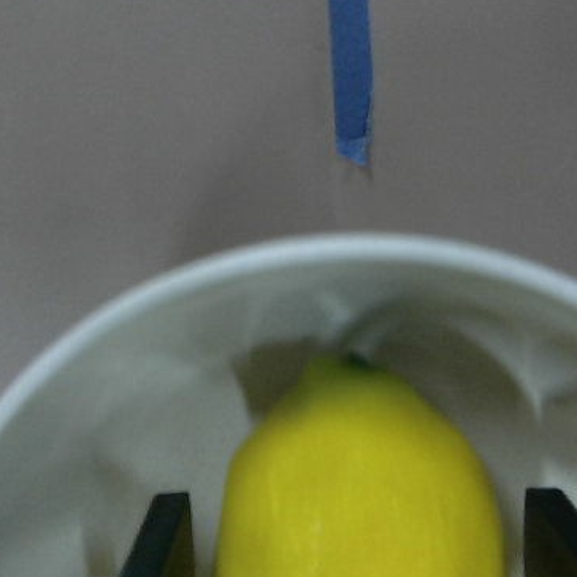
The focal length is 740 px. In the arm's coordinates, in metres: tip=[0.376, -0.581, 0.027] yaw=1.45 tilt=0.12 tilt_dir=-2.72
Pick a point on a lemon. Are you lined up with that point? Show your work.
Lemon: at (354, 496)
Where the gripper would land: (355, 522)
Error right in the picture ~ 0.000 m
Error up in the picture ~ 0.015 m
Picture right, in the arm's axes = (cos(yaw), sin(yaw)) = (cos(1.45), sin(1.45)) = (0.121, 0.993)
Picture up, in the arm's axes = (-sin(yaw), cos(yaw)) = (-0.993, 0.121)
Move = error right * picture right + error up * picture up = 0.000 * (0.121, 0.993) + 0.015 * (-0.993, 0.121) = (-0.015, 0.002) m
Target = tip + move = (0.376, -0.581) + (-0.015, 0.002) = (0.361, -0.579) m
Distance to move = sqrt((-0.015)**2 + 0.002**2) = 0.015 m
Lined up (within 0.02 m)? 0.015 < 0.02, so yes
